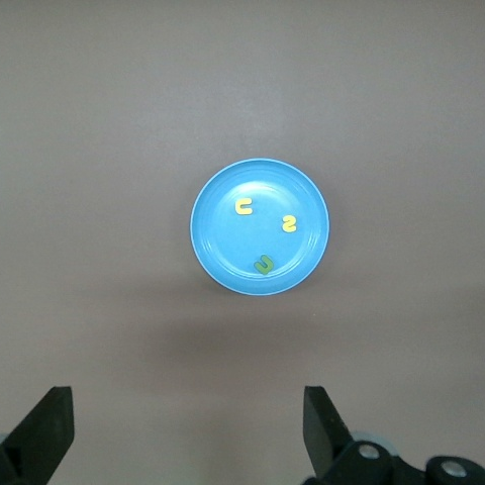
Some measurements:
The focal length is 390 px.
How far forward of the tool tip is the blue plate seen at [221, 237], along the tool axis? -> About 42.4 cm along the axis.
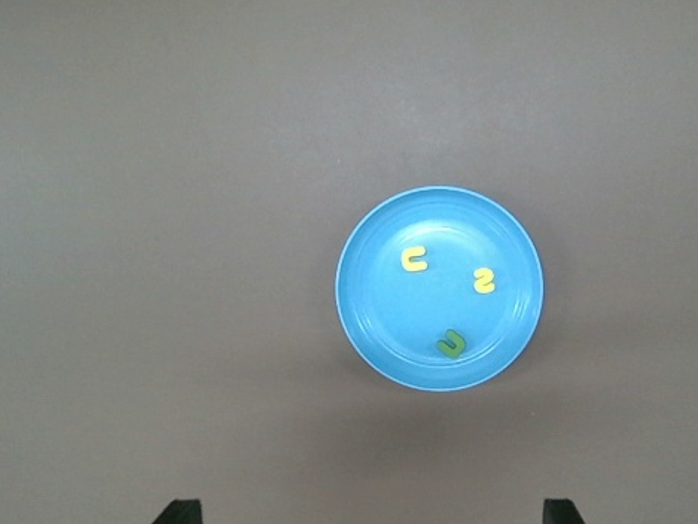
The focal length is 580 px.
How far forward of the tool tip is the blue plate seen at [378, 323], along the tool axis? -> About 40.9 cm along the axis.
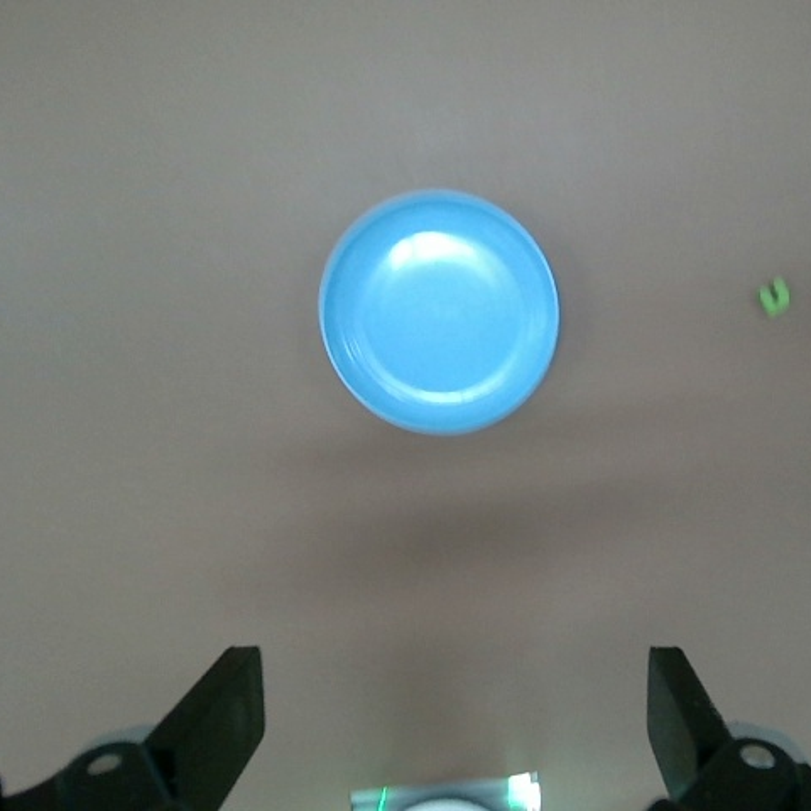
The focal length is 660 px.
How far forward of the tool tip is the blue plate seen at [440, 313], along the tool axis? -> About 40.9 cm along the axis.
